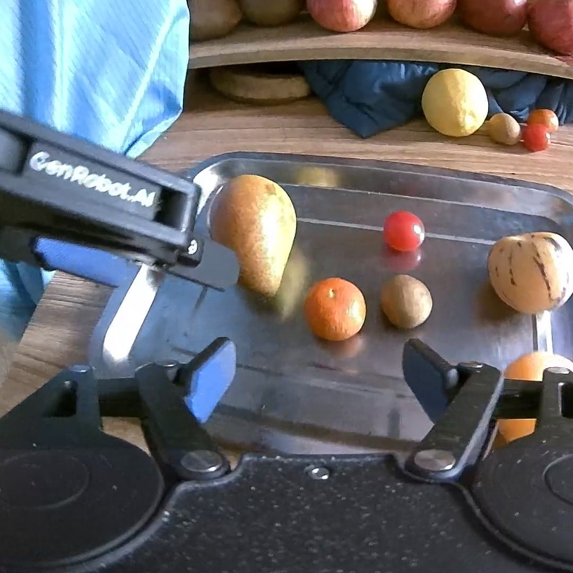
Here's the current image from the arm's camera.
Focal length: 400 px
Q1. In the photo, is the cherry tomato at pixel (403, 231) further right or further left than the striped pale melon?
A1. Left.

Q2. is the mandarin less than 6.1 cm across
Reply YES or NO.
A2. YES.

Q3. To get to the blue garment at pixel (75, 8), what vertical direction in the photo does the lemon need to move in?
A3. Up.

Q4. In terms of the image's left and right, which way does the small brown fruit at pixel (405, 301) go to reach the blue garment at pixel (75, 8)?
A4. Left.

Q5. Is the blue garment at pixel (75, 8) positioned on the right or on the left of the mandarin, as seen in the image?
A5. Left.

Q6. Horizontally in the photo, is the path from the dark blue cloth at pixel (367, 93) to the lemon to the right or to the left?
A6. Right.

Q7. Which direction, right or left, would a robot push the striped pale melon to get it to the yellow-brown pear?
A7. Left.

